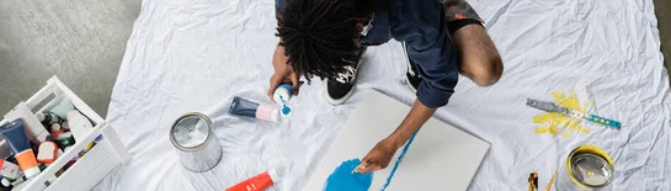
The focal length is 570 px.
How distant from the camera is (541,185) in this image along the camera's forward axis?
145 centimetres

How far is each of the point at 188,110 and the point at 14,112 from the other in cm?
44

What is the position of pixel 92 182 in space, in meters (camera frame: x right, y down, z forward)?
(-0.62, 0.22, 1.47)

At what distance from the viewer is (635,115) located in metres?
1.53

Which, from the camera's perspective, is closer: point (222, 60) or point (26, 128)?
point (26, 128)

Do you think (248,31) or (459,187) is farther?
(248,31)

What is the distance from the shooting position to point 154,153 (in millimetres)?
1535

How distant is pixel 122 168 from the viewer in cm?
151

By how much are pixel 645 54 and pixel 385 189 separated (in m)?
0.87

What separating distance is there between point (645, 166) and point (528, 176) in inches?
12.0

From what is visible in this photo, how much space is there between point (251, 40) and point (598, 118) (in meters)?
1.01

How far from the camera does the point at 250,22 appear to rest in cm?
174

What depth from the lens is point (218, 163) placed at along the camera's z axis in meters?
1.51

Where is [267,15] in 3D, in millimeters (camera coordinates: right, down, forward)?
(-208, -246, 1751)

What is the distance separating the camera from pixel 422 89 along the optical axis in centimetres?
125

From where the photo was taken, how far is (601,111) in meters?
1.54

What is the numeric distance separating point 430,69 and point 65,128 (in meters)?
0.88

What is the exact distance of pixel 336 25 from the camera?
938 millimetres

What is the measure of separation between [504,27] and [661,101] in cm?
47

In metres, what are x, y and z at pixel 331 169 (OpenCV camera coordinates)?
(-0.01, 0.19, 1.47)
